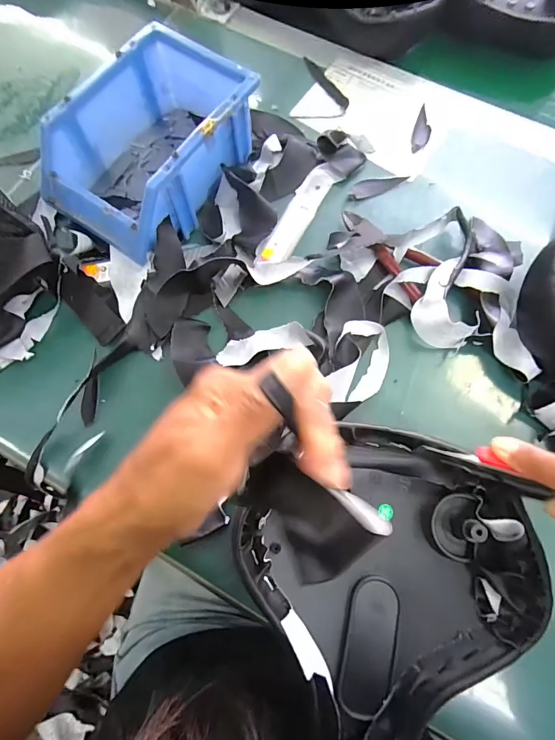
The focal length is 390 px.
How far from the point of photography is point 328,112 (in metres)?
0.414

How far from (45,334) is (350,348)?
26.5cm

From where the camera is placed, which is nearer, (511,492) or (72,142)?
(511,492)

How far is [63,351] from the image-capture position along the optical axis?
338mm

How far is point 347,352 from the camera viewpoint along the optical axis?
324mm

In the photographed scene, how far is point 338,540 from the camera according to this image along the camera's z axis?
163 millimetres

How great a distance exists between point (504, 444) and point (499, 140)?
0.345 metres

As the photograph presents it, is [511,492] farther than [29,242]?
No

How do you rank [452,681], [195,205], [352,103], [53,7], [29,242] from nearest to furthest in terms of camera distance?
[452,681]
[29,242]
[195,205]
[352,103]
[53,7]

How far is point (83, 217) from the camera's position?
13.51 inches

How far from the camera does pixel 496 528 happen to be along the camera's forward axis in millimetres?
227

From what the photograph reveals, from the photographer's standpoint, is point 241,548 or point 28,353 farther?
point 28,353

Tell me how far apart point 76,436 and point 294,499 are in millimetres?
223

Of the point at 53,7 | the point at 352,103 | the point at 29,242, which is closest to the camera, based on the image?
the point at 29,242

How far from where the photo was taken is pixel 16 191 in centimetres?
39.4

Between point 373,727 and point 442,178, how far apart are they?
445 mm

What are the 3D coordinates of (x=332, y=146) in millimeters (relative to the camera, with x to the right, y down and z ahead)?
(55, -221, 387)

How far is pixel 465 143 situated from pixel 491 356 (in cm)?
23.5

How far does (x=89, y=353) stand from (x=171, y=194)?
0.149m

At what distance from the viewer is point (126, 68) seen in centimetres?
34.6

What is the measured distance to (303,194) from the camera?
14.84 inches

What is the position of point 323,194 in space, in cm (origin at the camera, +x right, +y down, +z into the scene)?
(4.5, -17.0, 38.0)

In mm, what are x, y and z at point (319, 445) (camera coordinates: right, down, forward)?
(18, 33, 171)
